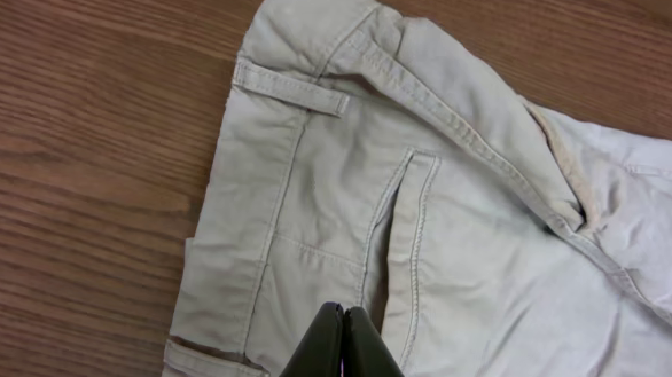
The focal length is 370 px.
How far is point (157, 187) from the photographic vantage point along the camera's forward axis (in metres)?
0.218

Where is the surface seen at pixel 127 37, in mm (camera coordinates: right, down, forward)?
(-126, -92, 228)

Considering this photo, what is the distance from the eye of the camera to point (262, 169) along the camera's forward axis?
0.186 m

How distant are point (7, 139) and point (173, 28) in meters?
0.112

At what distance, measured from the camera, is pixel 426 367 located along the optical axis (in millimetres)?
174

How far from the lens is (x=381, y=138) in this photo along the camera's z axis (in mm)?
180

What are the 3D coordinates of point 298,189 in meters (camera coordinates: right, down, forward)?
(-0.019, 0.001, 0.188)

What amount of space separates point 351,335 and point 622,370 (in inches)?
9.14

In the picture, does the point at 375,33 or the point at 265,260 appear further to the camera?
the point at 265,260

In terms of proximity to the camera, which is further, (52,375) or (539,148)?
(52,375)

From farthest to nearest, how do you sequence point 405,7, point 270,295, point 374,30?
1. point 405,7
2. point 270,295
3. point 374,30

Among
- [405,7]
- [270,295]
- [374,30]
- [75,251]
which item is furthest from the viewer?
[405,7]

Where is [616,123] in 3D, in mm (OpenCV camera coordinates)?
(215, -50, 277)

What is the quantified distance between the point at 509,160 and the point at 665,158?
197mm

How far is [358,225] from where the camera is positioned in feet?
0.622

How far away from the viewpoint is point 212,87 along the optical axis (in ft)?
0.761

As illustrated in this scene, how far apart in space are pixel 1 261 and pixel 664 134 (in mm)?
450

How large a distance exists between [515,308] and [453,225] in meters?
0.058

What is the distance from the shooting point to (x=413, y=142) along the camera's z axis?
180mm

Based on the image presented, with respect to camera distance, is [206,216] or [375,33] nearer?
[375,33]

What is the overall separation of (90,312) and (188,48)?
16.3 centimetres

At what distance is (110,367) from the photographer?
0.202 metres

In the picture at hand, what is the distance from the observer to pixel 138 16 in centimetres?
23.1
